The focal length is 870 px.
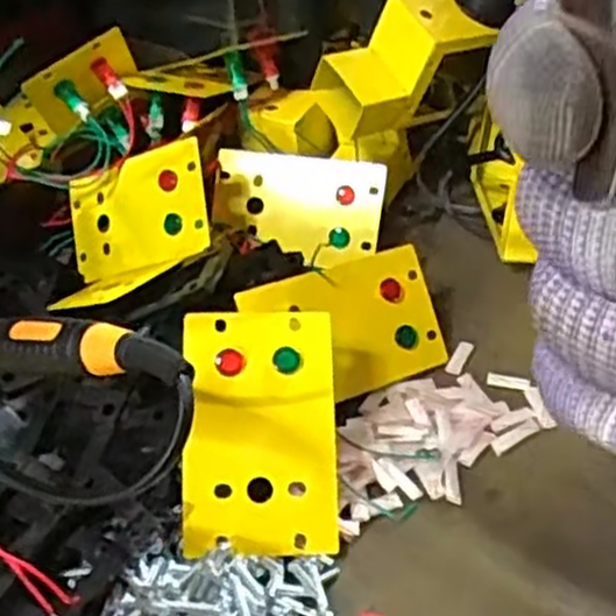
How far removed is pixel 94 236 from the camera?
0.472m

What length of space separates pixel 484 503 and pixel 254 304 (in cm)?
12.6

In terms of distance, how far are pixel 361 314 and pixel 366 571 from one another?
11.7cm

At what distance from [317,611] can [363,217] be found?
0.733 ft

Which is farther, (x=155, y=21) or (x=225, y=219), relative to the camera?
(x=155, y=21)

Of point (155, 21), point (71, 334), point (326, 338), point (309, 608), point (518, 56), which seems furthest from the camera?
point (155, 21)

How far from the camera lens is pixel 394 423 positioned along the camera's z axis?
37.7 centimetres

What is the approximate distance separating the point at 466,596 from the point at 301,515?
0.068 metres

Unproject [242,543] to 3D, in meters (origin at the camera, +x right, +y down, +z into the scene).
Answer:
(-0.025, 0.089, 0.331)

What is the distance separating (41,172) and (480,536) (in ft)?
0.950

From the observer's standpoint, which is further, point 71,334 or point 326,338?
point 326,338

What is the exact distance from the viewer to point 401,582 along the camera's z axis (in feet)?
1.070

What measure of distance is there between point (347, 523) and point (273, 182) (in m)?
0.208

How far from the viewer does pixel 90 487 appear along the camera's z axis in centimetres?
33.5

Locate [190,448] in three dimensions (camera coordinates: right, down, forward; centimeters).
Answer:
(-4.5, 5.4, 33.7)

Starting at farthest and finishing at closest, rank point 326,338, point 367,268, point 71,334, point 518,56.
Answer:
point 367,268 → point 326,338 → point 71,334 → point 518,56

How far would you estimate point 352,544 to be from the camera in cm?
33.8

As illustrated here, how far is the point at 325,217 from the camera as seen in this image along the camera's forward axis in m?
0.472

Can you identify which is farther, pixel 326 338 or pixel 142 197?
pixel 142 197

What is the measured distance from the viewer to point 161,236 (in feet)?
1.462

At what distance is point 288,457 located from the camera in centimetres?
33.8

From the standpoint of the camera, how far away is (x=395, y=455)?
365 millimetres

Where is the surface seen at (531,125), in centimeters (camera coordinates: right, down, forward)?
(3.5, -2.9, 13.7)
